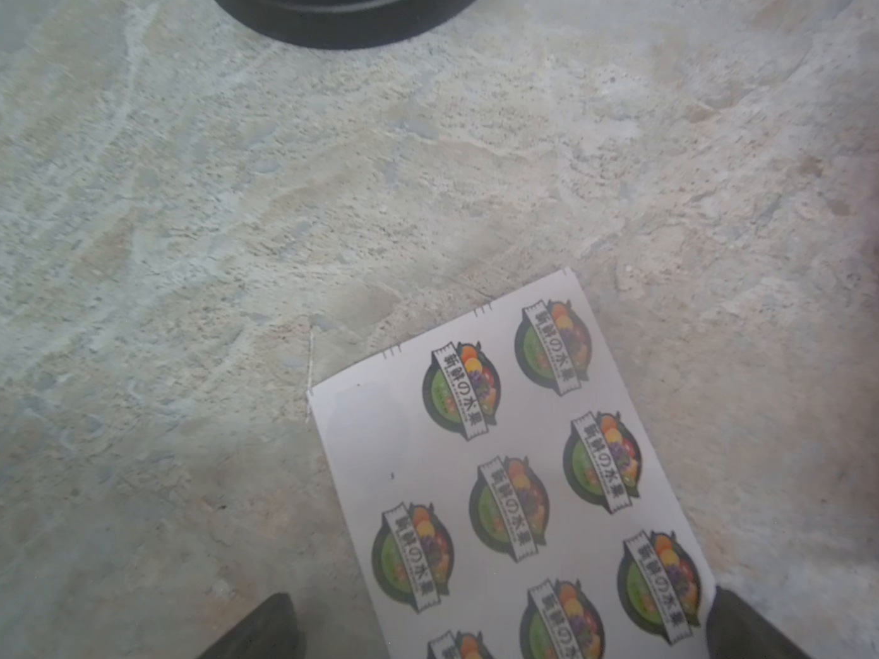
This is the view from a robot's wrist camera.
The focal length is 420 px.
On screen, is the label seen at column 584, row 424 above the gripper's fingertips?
yes
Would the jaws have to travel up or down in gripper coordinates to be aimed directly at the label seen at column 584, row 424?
up
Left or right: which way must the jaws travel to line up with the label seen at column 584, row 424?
right
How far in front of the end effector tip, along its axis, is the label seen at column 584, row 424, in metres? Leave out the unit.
0.024
